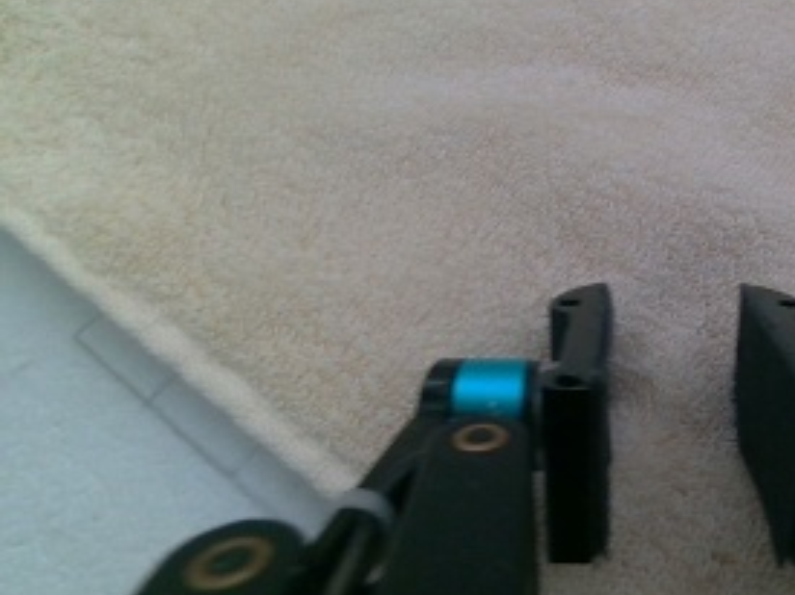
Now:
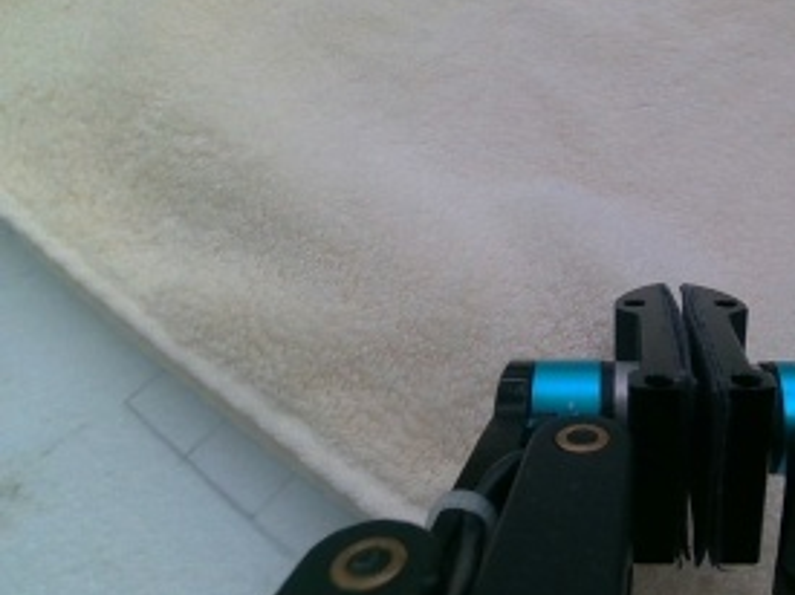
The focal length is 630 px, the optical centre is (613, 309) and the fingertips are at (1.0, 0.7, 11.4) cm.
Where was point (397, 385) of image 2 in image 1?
[358, 342]
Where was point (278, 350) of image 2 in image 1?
[221, 293]
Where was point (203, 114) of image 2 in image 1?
[140, 14]
